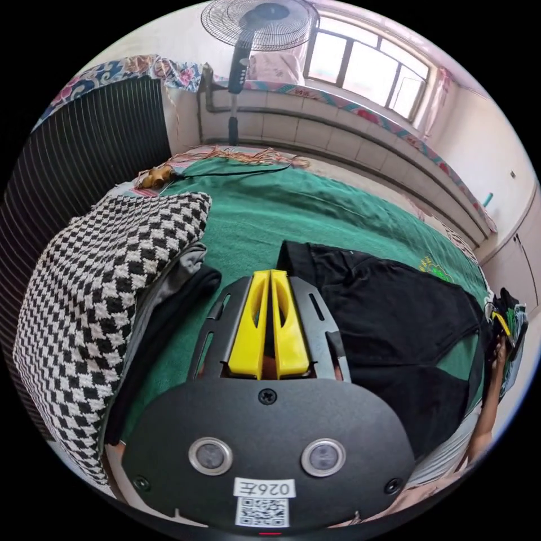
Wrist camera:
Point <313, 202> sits 0.49 m from the camera.
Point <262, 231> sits 0.40 m from the camera.
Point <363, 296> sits 0.31 m from the camera.
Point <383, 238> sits 0.48 m from the camera.
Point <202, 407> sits 0.04 m from the camera.
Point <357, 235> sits 0.45 m from the camera.
